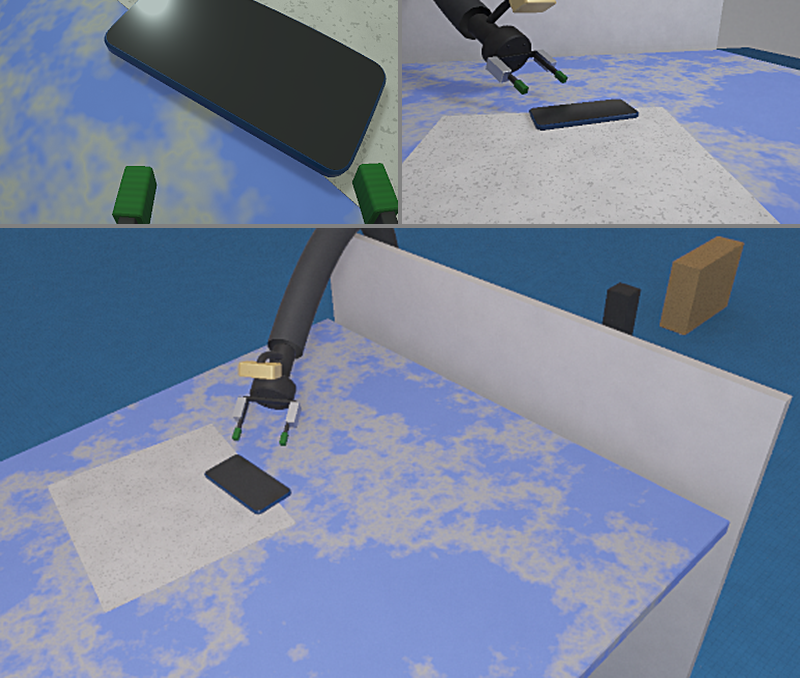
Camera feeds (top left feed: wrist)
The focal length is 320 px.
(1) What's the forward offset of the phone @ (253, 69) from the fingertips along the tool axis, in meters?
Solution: ~0.069 meters
